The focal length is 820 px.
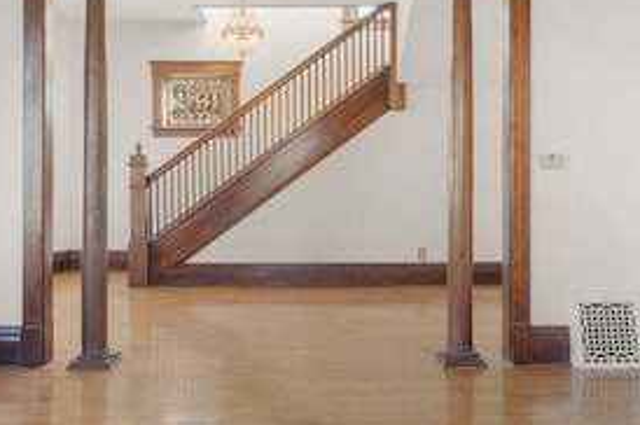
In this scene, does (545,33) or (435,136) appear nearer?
(545,33)

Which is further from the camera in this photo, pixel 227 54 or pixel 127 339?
pixel 227 54

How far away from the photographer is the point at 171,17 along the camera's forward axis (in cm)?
974

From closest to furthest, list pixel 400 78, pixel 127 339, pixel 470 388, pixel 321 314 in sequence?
pixel 470 388 → pixel 127 339 → pixel 321 314 → pixel 400 78

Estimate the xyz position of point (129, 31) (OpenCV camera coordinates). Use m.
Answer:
(-2.34, -2.23, 9.99)

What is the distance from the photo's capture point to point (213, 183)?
28.8ft

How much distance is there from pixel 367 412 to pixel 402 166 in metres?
4.93

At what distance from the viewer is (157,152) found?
9.96m

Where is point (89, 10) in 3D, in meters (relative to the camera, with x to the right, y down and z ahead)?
(-1.47, -1.29, 5.17)

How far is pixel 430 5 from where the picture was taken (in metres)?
7.64

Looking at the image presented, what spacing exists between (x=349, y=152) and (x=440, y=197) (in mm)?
1087

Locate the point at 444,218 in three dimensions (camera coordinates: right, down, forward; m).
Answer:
(1.32, 0.05, 8.79)

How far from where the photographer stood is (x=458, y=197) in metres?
5.37

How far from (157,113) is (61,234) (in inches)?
72.2

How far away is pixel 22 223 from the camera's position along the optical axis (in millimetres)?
5040

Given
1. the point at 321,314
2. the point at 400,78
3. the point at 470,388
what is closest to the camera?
the point at 470,388

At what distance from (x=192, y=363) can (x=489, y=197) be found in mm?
4692

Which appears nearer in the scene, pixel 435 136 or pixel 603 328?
pixel 603 328

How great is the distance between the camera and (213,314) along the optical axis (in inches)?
277

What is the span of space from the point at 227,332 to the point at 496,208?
393 cm

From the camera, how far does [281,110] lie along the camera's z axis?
9.00 m

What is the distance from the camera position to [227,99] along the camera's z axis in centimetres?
1007

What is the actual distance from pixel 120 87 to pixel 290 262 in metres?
3.14
